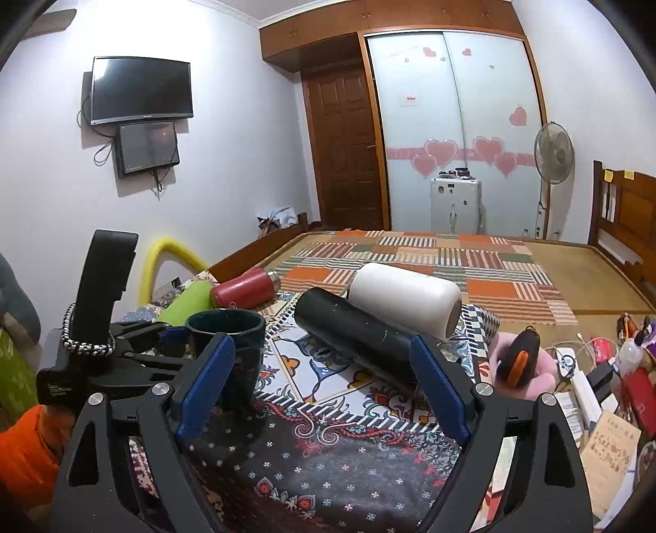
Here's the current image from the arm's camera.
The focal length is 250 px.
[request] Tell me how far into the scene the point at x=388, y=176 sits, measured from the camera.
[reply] 6.7 feet
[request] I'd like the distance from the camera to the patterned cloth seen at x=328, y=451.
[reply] 0.6 feet
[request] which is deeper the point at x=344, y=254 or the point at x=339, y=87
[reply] the point at x=339, y=87
